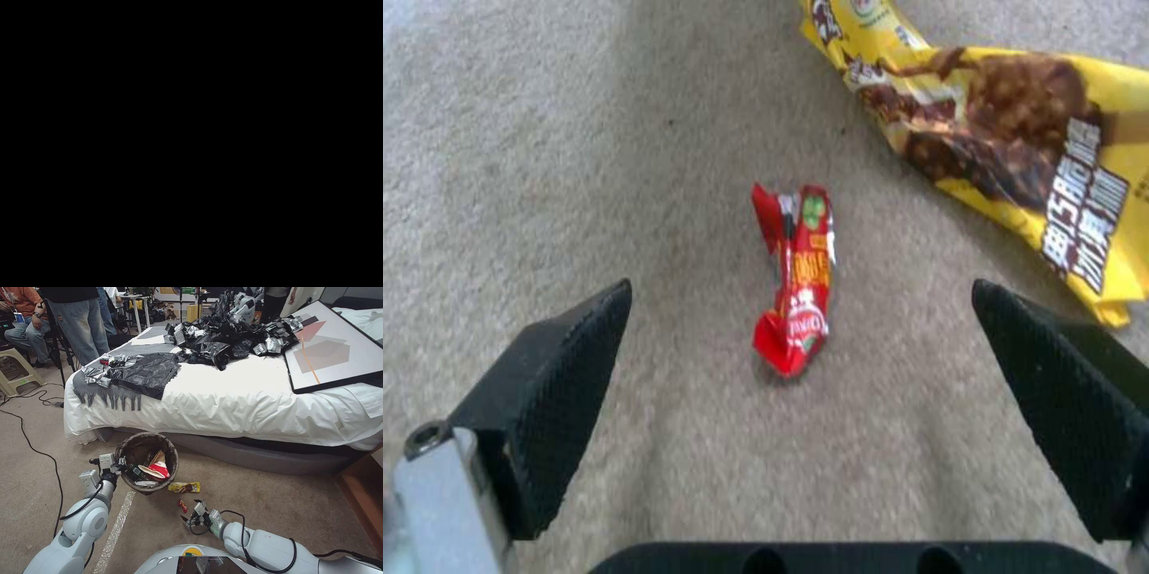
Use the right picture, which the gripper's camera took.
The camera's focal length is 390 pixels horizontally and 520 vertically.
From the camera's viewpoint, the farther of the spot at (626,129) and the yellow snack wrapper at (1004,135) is the spot at (626,129).
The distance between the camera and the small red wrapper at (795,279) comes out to 0.18 meters.
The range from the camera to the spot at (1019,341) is 0.10 meters.
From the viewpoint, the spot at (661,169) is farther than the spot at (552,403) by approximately 0.14 meters.
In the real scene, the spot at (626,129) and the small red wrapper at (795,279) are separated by 0.13 meters, point to point.
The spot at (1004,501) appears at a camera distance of 0.15 meters.
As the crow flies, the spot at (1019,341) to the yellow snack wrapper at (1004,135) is 0.12 meters.
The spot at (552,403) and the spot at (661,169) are 0.16 meters apart.
